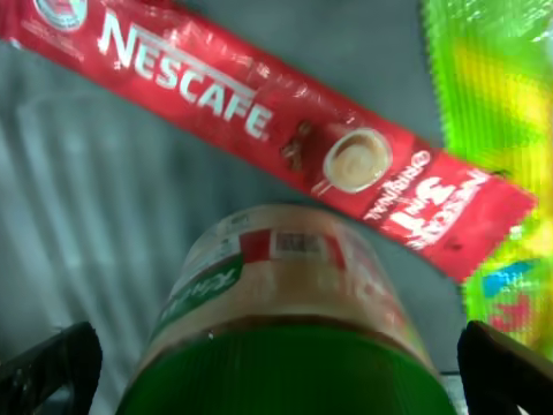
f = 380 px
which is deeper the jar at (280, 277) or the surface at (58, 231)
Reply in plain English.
The surface at (58, 231), by depth.
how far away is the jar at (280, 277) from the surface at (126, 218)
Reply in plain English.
Just about 7.0cm.
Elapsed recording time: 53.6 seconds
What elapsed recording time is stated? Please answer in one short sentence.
The stated elapsed recording time is 53.6 seconds.
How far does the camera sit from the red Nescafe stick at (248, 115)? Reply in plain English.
It's roughly 10.4cm from the lens.
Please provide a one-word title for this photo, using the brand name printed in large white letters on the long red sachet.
Nescafe
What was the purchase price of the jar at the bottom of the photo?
Cannot be determined from the photo.
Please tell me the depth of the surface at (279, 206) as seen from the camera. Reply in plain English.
That's 11.2cm.
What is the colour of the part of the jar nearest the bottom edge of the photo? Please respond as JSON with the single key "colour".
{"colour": "green"}
